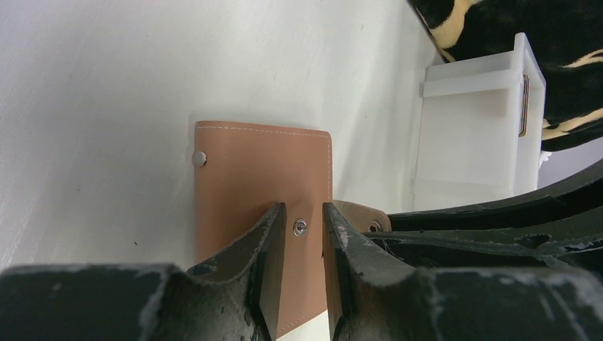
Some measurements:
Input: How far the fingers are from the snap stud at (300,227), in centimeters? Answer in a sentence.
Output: Distance from the claw tips to the snap stud at (300,227) is estimated at 1.4 cm.
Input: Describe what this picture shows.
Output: A close-up from a gripper's camera shows dark fingers at a brown stitched item with metal snaps on a pale surface, with a white box-like object and a black and tan patterned item in the background.
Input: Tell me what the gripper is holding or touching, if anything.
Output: The gripper's fingers appear to be touching or pinching part of the brown leather-like item.
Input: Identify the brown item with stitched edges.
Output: It looks like a leather wallet or pouch with metal snaps.
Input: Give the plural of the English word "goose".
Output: The plural of "goose" is "geese".
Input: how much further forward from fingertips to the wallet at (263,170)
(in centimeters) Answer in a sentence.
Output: The wallet at (263,170) lies ahead of the gripper tips, along the gripper axis, by 0.9 cm.
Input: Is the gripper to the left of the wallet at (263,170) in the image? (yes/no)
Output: No
